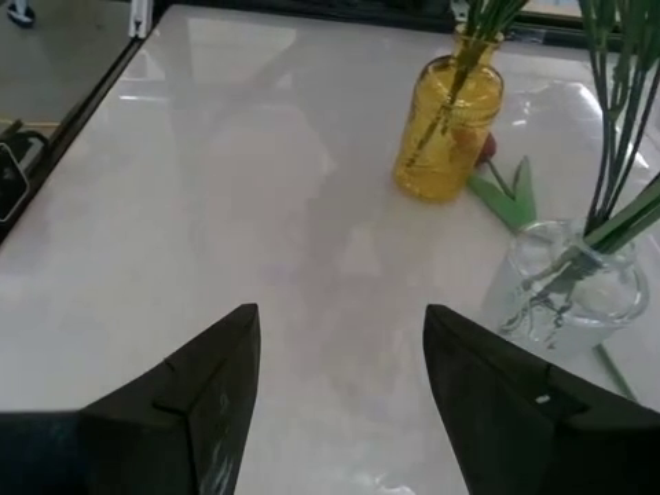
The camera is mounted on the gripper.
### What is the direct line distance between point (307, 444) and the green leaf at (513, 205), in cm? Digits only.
25

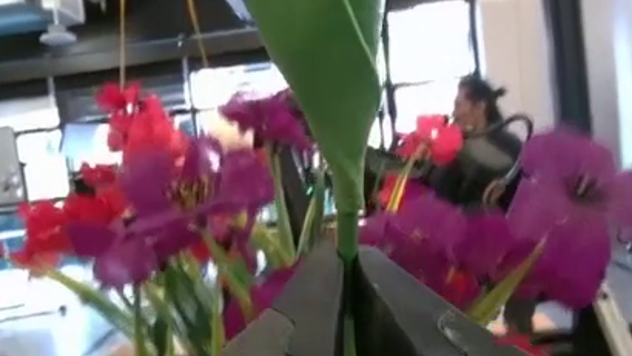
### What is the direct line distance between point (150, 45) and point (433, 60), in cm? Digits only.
257

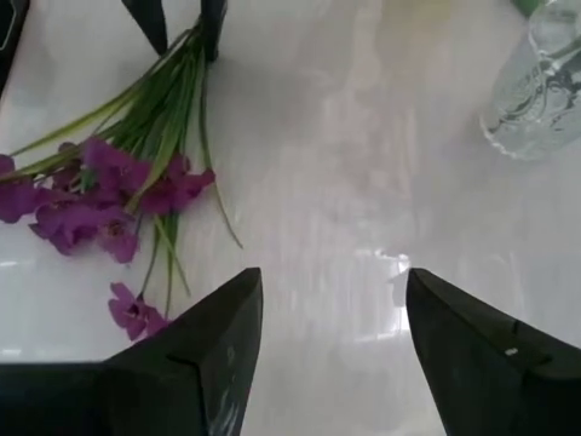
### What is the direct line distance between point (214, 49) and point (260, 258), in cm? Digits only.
15

